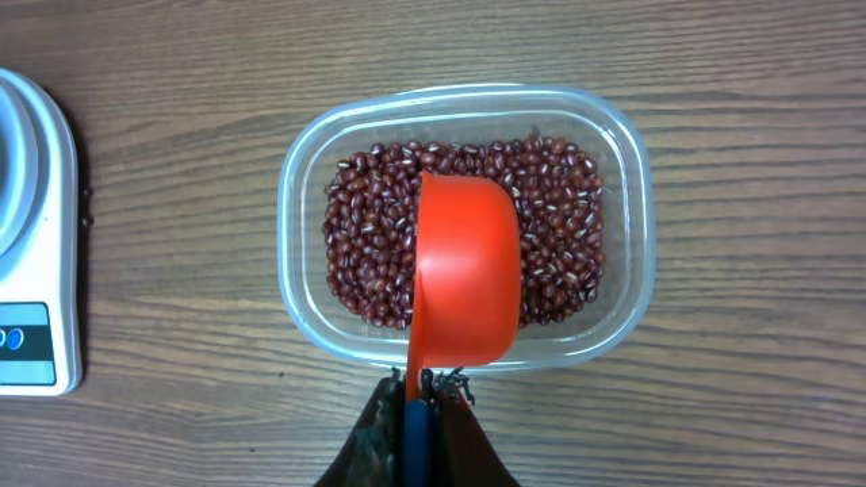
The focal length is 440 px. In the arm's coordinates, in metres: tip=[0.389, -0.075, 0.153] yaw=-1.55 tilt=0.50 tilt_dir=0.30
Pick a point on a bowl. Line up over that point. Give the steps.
Bowl: pixel (476, 114)
Where the gripper would land: (471, 315)
Offset right in the image ≈ 0.006 m
Offset up in the image ≈ 0.096 m
Image right, in the arm's axes = (cos(yaw), sin(yaw)) = (cos(-1.55), sin(-1.55)) = (0.021, -1.000)
Image up, in the arm's axes = (-sin(yaw), cos(yaw)) = (1.000, 0.021)
Move = offset right × image right + offset up × image up = 0.006 × (0.021, -1.000) + 0.096 × (1.000, 0.021) = (0.096, -0.004) m
New position = tip + move = (0.389, -0.075) + (0.096, -0.004) = (0.485, -0.079) m
Distance to move = √(0.096² + (-0.004)²) = 0.096 m
Already lined up (within 0.02 m)? 0.096 ≥ 0.02, so no
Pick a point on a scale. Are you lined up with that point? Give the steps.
Scale: pixel (41, 356)
Where the gripper would land: (471, 315)
Offset right in the image ≈ -0.275 m
Offset up in the image ≈ -0.031 m
Image right, in the arm's axes = (cos(yaw), sin(yaw)) = (cos(-1.55), sin(-1.55)) = (0.021, -1.000)
Image up, in the arm's axes = (-sin(yaw), cos(yaw)) = (1.000, 0.021)
Move = offset right × image right + offset up × image up = -0.275 × (0.021, -1.000) + (-0.031) × (1.000, 0.021) = (-0.037, 0.274) m
New position = tip + move = (0.389, -0.075) + (-0.037, 0.274) = (0.352, 0.199) m
Distance to move = √((-0.037)² + 0.274²) = 0.276 m
Lined up (within 0.02 m)? 0.276 ≥ 0.02, so no
